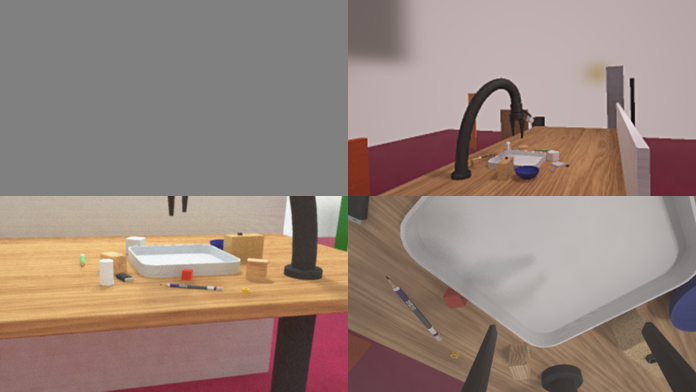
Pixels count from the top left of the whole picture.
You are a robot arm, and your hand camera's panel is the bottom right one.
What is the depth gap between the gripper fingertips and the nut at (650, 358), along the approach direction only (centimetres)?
5.8 cm

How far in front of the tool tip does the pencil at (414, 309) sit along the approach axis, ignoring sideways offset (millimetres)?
121 mm

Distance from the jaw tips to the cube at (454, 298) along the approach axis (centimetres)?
10.8 cm

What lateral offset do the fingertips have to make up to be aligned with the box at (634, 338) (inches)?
right by 4.1 in

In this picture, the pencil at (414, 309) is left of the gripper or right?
left

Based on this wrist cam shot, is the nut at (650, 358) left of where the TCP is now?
no

